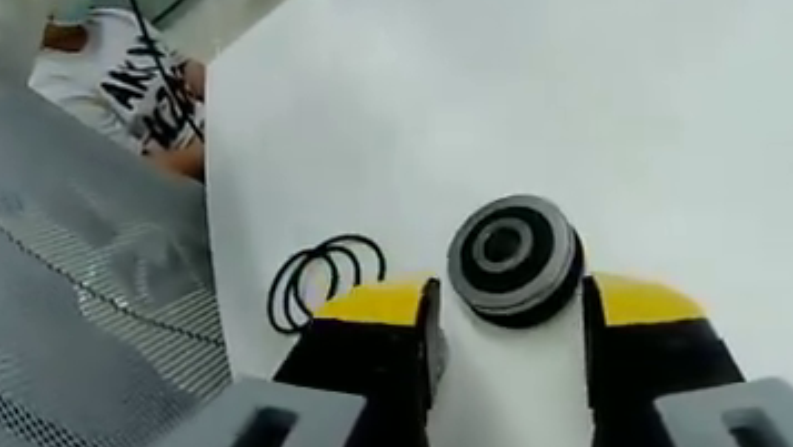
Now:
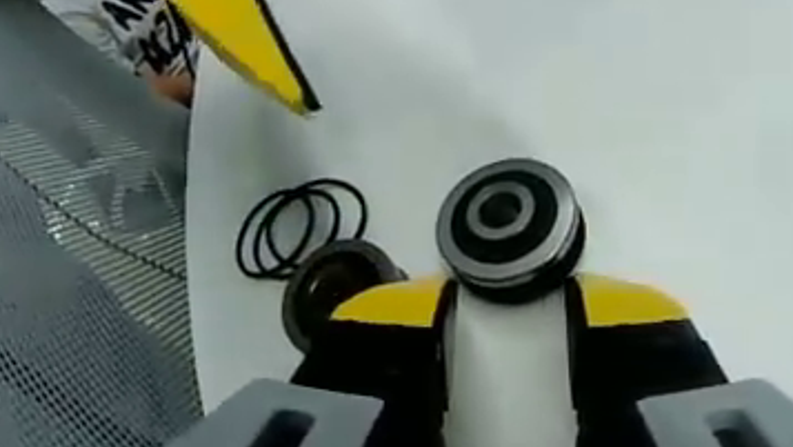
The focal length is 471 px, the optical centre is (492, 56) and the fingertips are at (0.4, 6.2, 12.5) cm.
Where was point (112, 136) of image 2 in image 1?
[128, 215]
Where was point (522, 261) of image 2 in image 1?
[526, 288]
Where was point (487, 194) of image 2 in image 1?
[490, 231]
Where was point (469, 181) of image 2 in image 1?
[473, 220]
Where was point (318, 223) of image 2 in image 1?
[341, 277]
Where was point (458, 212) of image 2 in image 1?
[465, 249]
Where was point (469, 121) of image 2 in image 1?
[467, 161]
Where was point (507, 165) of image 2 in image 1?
[506, 202]
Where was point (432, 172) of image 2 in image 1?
[439, 216]
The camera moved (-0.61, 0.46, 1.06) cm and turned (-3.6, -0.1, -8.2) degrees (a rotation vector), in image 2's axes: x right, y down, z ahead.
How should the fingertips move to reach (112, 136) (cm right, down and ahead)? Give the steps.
Same point in image 1: (128, 215)
Lens distortion: too large to triangulate
Depth by eye ≈ 21.7 cm
Right of the camera ≈ -23.4 cm
Down from the camera ≈ 4.9 cm
From the fingertips = (right, down, depth) - fingertips = (-23.4, 4.9, 21.7) - (0.4, 6.2, 12.5) = (-23.8, -1.3, 9.2) cm
Is that point where the fingertips would close? no
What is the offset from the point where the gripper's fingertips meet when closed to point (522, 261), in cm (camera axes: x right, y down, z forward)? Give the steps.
Same point in image 1: (526, 288)
Lens distortion: noticeable, but triangulation still works here
With the camera's turn undone = (526, 288) rotated by (3.6, 0.1, 8.2) degrees = (495, 255)
Disparity in x = 495 - 522 = -27 px
Pixels from centre = 495 - 492 = 3 px
Depth = (focal length · move right - pixels from centre · move ahead) / disparity = (471 · (-0.61) - 3 · 1.06) / (-27) = (-287.31 - 3.18) / (-27) = -290.49 / (-27) = 10.8 cm
Right of the camera ≈ 0.7 cm
Down from the camera ≈ 5.0 cm
From the fingertips = (right, down, depth) - fingertips = (0.7, 5.0, 10.8) - (0.4, 6.2, 12.5) = (0.3, -1.2, -1.7) cm
Is that point where the fingertips would close? maybe
